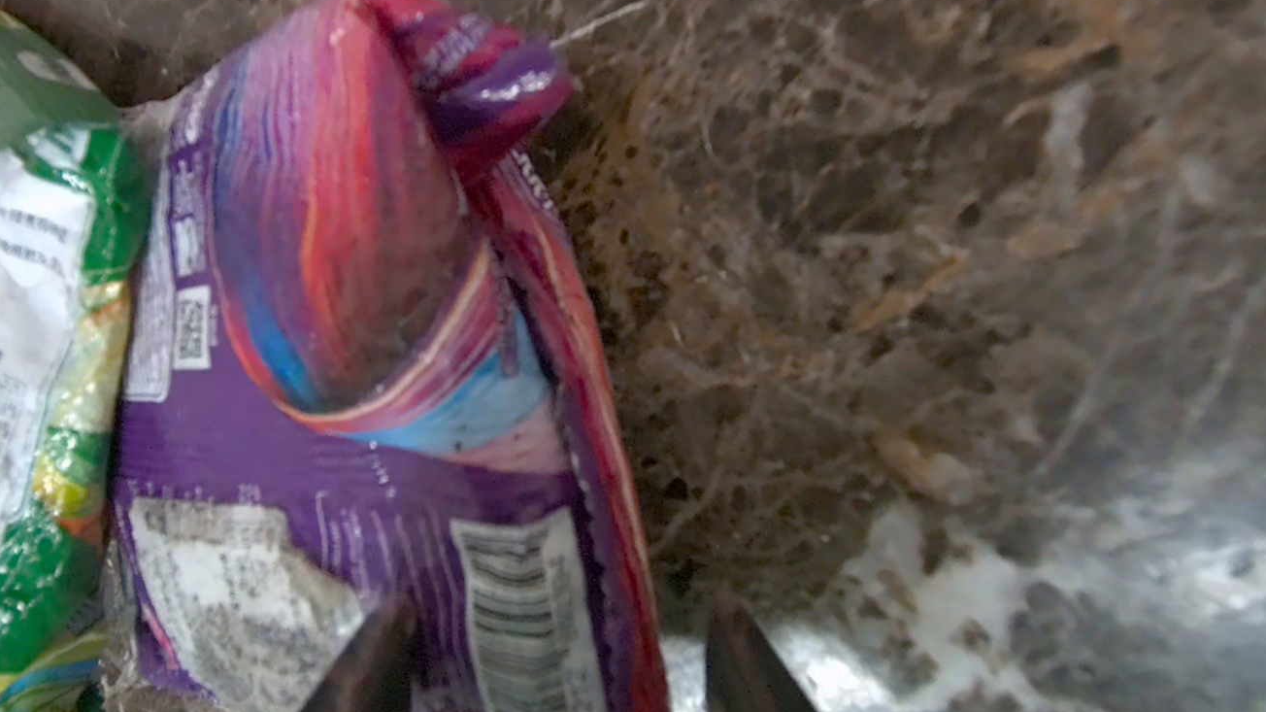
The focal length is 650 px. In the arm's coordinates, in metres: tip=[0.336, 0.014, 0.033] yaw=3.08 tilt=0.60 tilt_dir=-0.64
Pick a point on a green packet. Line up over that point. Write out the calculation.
Green packet: pixel (23, 218)
Spot straight below the gripper: (549, 638)
Error right in the picture ≈ -0.083 m
Error up in the picture ≈ 0.056 m
Picture right, in the arm's axes = (cos(yaw), sin(yaw)) = (cos(3.08), sin(3.08)) = (-0.998, 0.062)
Picture up, in the arm's axes = (-sin(yaw), cos(yaw)) = (-0.062, -0.998)
Move = error right * picture right + error up * picture up = -0.083 * (-0.998, 0.062) + 0.056 * (-0.062, -0.998) = (0.079, -0.061) m
Goal = tip + move = (0.336, 0.014) + (0.079, -0.061) = (0.415, -0.047) m
Distance to move = sqrt(0.079^2 + (-0.061)^2) = 0.100 m
Lined up already (within 0.02 m)? 0.100 >= 0.02, so no
